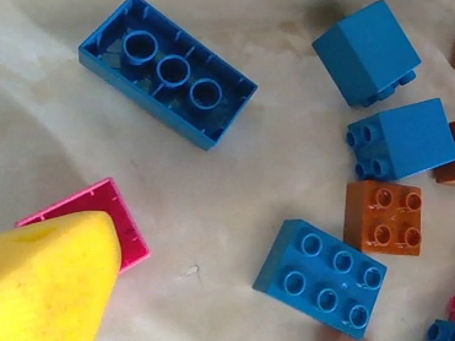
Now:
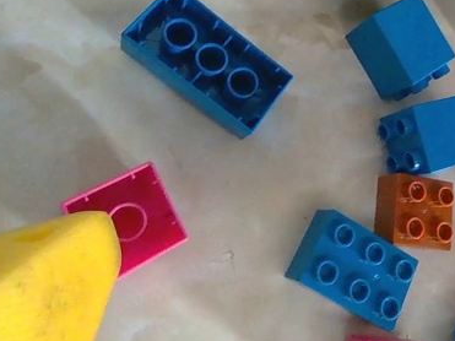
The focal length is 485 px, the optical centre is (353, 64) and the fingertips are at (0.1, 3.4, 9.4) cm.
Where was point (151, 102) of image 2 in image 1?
[112, 116]
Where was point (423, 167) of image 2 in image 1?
[390, 173]
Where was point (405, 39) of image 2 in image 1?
[370, 47]
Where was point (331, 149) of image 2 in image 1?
[299, 158]
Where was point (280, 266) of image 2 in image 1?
[247, 279]
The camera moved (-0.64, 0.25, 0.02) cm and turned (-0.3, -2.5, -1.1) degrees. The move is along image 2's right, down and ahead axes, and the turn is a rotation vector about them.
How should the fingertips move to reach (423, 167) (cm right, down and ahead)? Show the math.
In image 1: (390, 173)
Lens distortion: small
Without the rotation = (390, 173) rotated by (0.3, 2.5, 1.1) degrees = (409, 172)
Parallax in x = 409 - 423 = -14 px
Pixels from centre = 409 - 353 = 56 px
Depth = (focal length · move right - pixels from centre · move ahead) / parallax = (485 · (-0.64) - 56 · 0.02) / (-14) = (-310.4 - 1.12) / (-14) = -311.52 / (-14) = 22.3 cm
Right of the camera = (x - centre x) · depth / focal length = (423 - 353) · 22.3 / 485 = 3.2 cm
Down from the camera = (y - centre y) · depth / focal length = (167 - 64) · 22.3 / 485 = 4.7 cm
From the fingertips = (right, down, depth) - fingertips = (3.2, 4.7, 22.3) - (0.1, 3.4, 9.4) = (3.1, 1.3, 12.9) cm
Would the fingertips close on that exact spot? no
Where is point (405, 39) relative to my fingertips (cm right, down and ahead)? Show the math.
In image 1: (370, 47)
Lens distortion: small
Without the rotation = (370, 47) rotated by (0.3, 2.5, 1.1) degrees = (392, 45)
Parallax in x = 392 - 405 = -13 px
Pixels from centre = 392 - 353 = 39 px
Depth = (focal length · move right - pixels from centre · move ahead) / parallax = (485 · (-0.64) - 39 · 0.02) / (-13) = (-310.4 - 0.78) / (-13) = -311.18 / (-13) = 23.9 cm
Right of the camera = (x - centre x) · depth / focal length = (405 - 353) · 23.9 / 485 = 2.6 cm
Down from the camera = (y - centre y) · depth / focal length = (39 - 64) · 23.9 / 485 = -1.2 cm
From the fingertips = (right, down, depth) - fingertips = (2.6, -1.2, 23.9) - (0.1, 3.4, 9.4) = (2.5, -4.6, 14.5) cm
Would the fingertips close on that exact spot? no
